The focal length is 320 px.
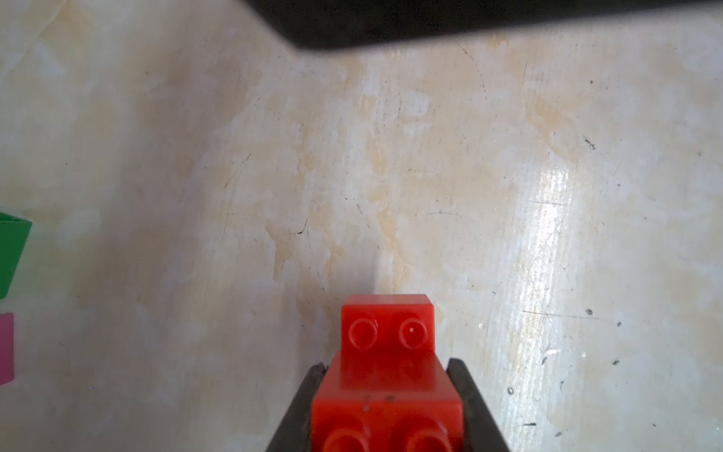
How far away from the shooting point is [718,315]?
0.511ft

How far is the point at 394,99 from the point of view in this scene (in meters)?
0.169

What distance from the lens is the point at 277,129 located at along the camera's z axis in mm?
174

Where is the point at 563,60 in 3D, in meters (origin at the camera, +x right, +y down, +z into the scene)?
(0.110, -0.084, 0.163)

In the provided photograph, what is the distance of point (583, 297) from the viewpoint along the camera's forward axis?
0.528ft

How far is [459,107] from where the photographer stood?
0.167 metres

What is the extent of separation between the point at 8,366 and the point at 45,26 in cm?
16.9

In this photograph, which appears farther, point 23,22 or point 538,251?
point 23,22

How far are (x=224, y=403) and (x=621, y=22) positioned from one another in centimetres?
28.0

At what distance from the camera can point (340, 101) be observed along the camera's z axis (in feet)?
0.563

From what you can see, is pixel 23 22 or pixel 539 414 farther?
pixel 23 22

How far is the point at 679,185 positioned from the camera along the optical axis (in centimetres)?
15.8

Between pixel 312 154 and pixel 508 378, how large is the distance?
146mm

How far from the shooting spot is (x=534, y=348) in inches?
6.39

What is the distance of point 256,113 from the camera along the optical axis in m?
0.174

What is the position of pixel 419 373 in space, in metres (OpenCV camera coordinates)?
(0.016, 0.036, 0.087)

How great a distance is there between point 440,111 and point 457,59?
0.029 meters

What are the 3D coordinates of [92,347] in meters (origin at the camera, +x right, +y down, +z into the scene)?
(-0.136, 0.057, 0.178)

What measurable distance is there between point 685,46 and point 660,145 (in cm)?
5.5

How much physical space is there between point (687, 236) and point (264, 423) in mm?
233

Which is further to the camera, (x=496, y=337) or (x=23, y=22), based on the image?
(x=23, y=22)
